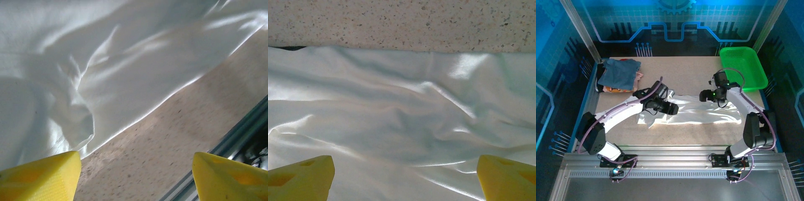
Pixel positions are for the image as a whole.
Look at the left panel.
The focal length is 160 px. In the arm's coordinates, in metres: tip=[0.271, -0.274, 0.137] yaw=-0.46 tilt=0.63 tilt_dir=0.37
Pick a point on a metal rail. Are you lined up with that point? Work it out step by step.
Metal rail: at (246, 125)
Where the gripper would land if lowered straight down: (93, 125)
Error right in the picture ≈ 0.308 m
Error up in the picture ≈ -0.023 m
Picture right, in the arm's axes = (cos(yaw), sin(yaw)) = (cos(-0.46), sin(-0.46)) = (0.896, -0.444)
Picture up, in the arm's axes = (-sin(yaw), cos(yaw)) = (0.444, 0.896)
Move = error right × picture right + error up × picture up = 0.308 × (0.896, -0.444) + (-0.023) × (0.444, 0.896) = (0.266, -0.157) m
New position = tip + move = (0.271, -0.274) + (0.266, -0.157) = (0.537, -0.431) m
Length of the move = √(0.266² + (-0.157)²) = 0.309 m
Lined up (within 0.02 m)? 0.309 ≥ 0.02, so no
